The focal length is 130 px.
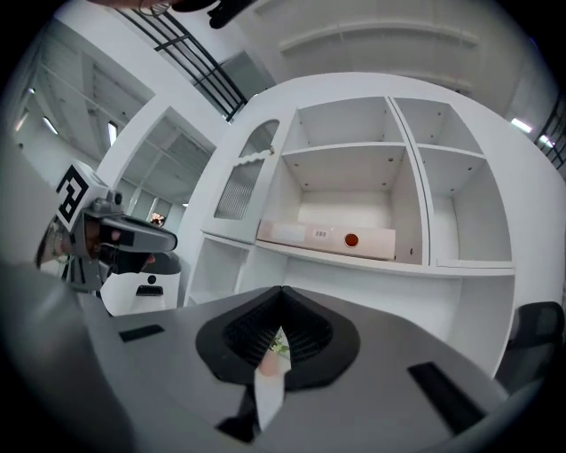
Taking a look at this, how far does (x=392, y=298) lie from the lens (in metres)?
0.335

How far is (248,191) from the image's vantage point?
435 millimetres

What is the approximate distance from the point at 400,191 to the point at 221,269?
743mm

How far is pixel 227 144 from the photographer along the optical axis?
1.323 meters

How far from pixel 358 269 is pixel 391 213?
9.47 inches

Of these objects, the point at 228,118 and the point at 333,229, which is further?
the point at 228,118

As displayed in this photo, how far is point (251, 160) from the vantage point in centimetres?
47.5

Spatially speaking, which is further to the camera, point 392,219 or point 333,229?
point 392,219

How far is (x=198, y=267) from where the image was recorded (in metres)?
0.473

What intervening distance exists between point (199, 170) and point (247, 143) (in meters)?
2.229

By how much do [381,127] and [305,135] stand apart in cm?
36.3

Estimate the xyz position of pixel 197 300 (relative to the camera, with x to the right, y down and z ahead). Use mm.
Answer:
(-324, 283, 423)

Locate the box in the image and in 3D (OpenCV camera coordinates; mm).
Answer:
[327,237], at (93, 22, 270)

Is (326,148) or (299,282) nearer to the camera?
(326,148)

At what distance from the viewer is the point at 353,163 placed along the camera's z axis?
372 mm

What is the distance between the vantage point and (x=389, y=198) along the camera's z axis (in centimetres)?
42.9

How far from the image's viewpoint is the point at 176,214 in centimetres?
492.0

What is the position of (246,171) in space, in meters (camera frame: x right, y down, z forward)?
(-0.140, -0.209, 0.480)
